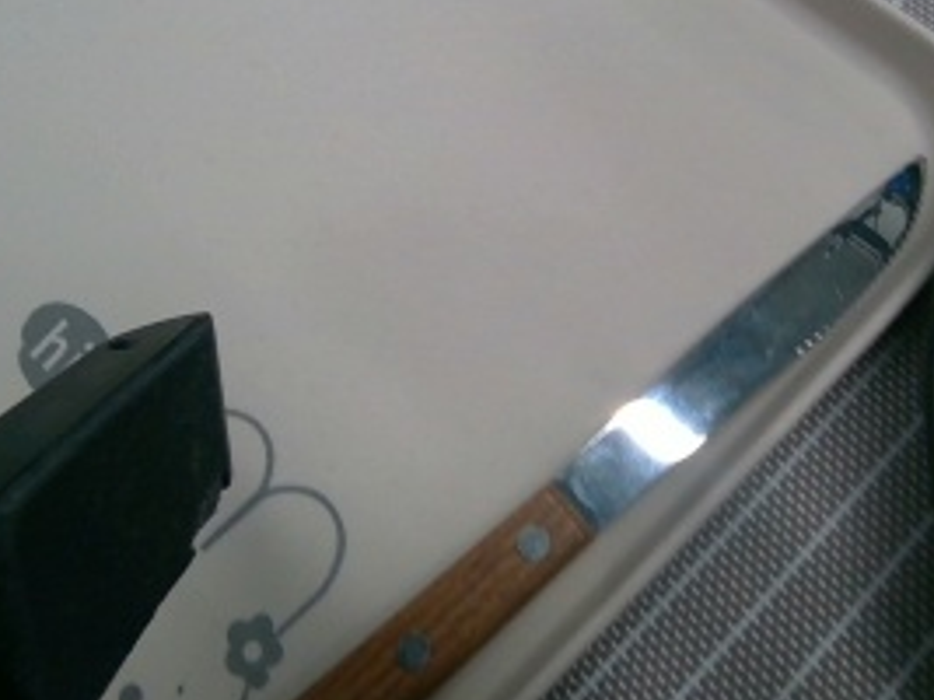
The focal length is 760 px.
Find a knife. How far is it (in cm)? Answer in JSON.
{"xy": [662, 425], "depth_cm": 14.8}
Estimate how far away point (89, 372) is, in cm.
7.6
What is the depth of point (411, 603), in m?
0.133
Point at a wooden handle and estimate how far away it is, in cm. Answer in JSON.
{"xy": [446, 624], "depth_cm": 13.1}
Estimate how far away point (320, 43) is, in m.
0.185
